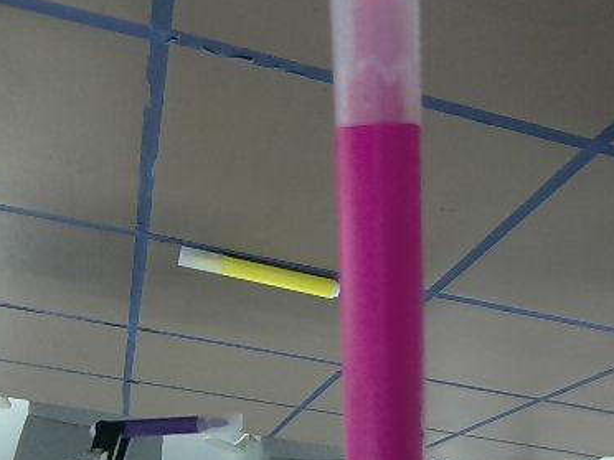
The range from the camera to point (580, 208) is 48.5 cm.
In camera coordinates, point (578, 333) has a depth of 68.4 cm.
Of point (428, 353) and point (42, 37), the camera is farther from point (428, 353).
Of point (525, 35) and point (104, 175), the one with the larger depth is point (104, 175).
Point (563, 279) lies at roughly 58.2 cm from the camera.
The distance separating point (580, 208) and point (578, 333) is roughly 23.7 cm.
